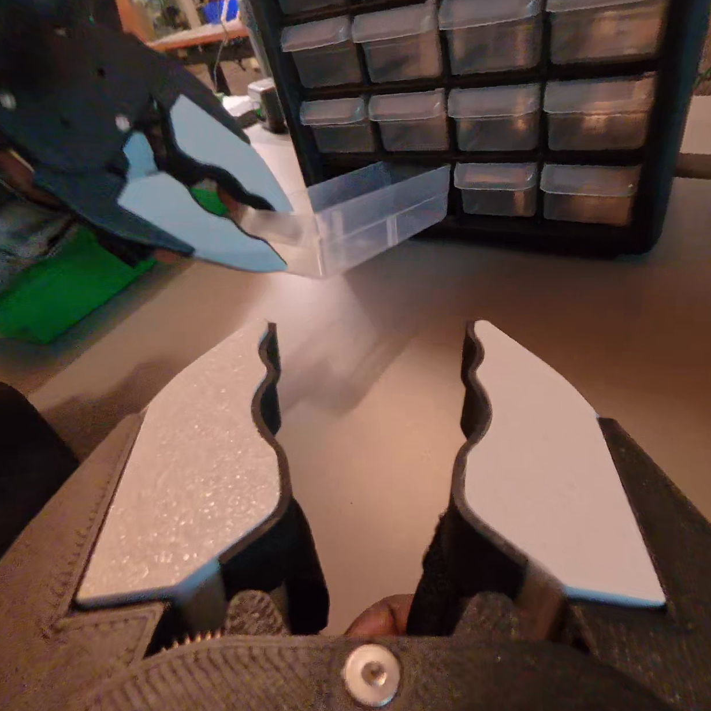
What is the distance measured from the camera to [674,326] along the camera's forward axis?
246 mm

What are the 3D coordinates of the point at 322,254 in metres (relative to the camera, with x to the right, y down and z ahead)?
(-0.017, -0.057, 0.259)

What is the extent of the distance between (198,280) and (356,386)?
211 mm

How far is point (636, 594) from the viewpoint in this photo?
60 millimetres

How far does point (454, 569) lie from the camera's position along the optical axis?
3.07 inches

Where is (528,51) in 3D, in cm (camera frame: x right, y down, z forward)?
(9.8, -17.2, 25.7)

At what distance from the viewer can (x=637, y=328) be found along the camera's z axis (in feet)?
0.822

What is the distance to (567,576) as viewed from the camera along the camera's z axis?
63mm

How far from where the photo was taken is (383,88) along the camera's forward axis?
315 mm

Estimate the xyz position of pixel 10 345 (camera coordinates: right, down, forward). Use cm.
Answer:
(-28.0, -1.0, 39.2)

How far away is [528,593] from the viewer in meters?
0.064

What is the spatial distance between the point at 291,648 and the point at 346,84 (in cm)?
35.9

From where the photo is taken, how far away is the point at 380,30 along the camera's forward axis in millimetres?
283

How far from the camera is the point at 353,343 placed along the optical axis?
11.67 inches
